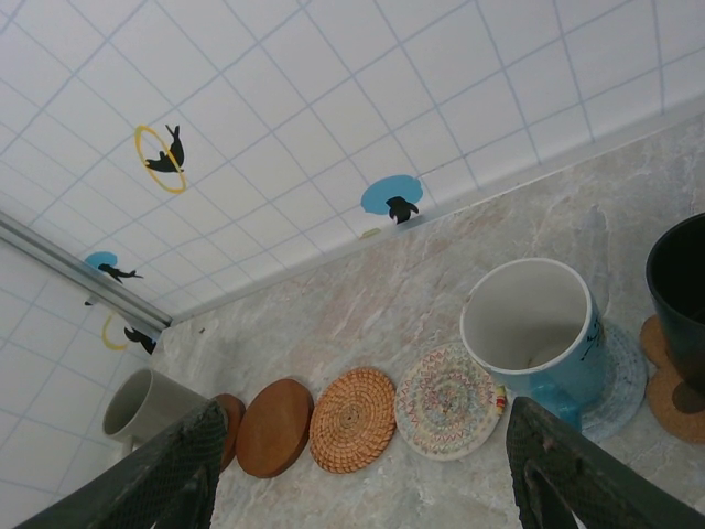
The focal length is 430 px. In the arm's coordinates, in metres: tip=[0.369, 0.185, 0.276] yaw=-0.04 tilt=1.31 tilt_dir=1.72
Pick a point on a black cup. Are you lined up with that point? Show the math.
Black cup: pixel (681, 289)
Where the gripper would land if lowered straight down: below the image
Gap right in the image ≈ 0.101 m
Gap up in the image ≈ 0.144 m
Image right, in the arm's axes = (cos(yaw), sin(yaw)) = (cos(-0.04), sin(-0.04)) = (0.999, -0.040)
Image up, in the arm's axes = (-sin(yaw), cos(yaw)) = (0.040, 0.999)
Move = gap right * image right + gap up * image up = 0.101 * (0.999, -0.040) + 0.144 * (0.040, 0.999) = (0.107, 0.140) m
New position = tip + move = (0.369, 0.185) + (0.107, 0.140) = (0.476, 0.325) m
Length of the move = sqrt(0.107^2 + 0.140^2) = 0.176 m
Lined up (within 0.02 m)? 0.176 >= 0.02, so no
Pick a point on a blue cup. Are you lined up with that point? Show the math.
Blue cup: pixel (534, 331)
Where the gripper would land if lowered straight down: below the image
Gap right in the image ≈ 0.006 m
Gap up in the image ≈ 0.158 m
Image right, in the arm's axes = (cos(yaw), sin(yaw)) = (cos(-0.04), sin(-0.04)) = (0.999, -0.040)
Image up, in the arm's axes = (-sin(yaw), cos(yaw)) = (0.040, 0.999)
Move = gap right * image right + gap up * image up = 0.006 * (0.999, -0.040) + 0.158 * (0.040, 0.999) = (0.012, 0.158) m
New position = tip + move = (0.369, 0.185) + (0.012, 0.158) = (0.381, 0.343) m
Length of the move = sqrt(0.012^2 + 0.158^2) = 0.158 m
Lined up (within 0.02 m)? 0.158 >= 0.02, so no
